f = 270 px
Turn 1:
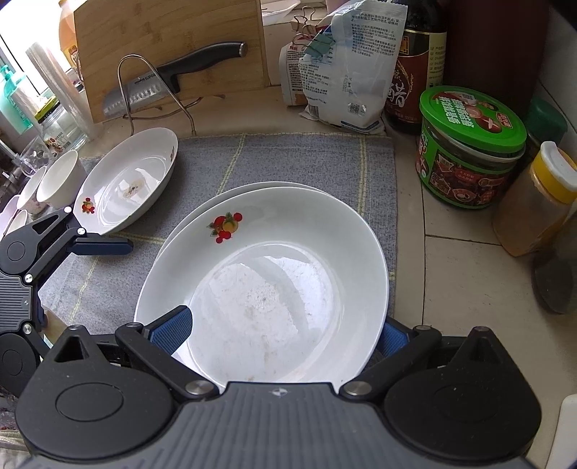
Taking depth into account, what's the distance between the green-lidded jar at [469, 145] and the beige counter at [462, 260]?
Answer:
About 9.4 cm, straight-line.
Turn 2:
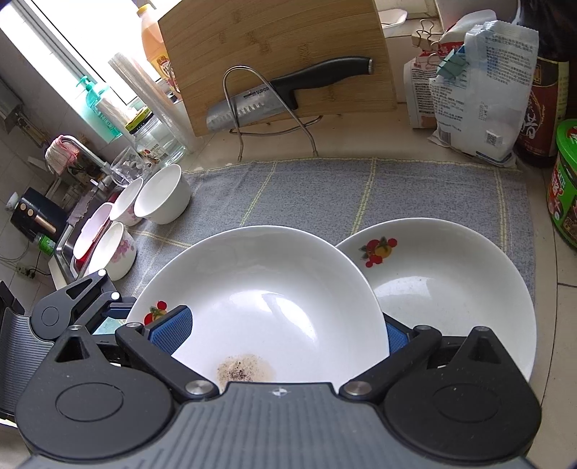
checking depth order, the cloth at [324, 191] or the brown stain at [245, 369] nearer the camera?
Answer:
The brown stain is closest.
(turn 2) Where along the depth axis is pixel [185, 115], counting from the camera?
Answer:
Roughly 51.5 cm from the viewpoint.
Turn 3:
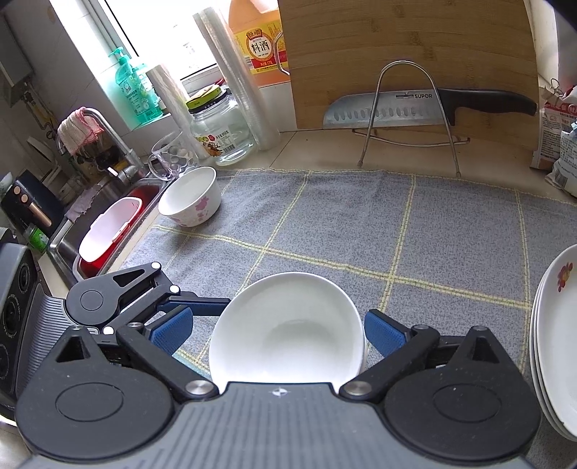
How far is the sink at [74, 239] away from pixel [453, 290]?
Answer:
About 113.7 cm.
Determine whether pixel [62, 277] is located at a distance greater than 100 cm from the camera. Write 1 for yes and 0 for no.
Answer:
0
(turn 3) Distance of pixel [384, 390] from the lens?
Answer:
That's 5.7 cm.
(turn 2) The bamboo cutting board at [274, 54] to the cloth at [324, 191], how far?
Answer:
Close to 18.9 cm.
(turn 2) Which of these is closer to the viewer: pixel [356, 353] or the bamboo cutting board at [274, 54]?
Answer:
Pixel [356, 353].
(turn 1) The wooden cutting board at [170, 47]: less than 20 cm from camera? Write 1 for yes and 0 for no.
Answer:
0
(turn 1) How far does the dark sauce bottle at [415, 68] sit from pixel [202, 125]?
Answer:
Somewhere around 29.4 cm.
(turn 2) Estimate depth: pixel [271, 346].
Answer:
Roughly 14.5 cm from the viewpoint.
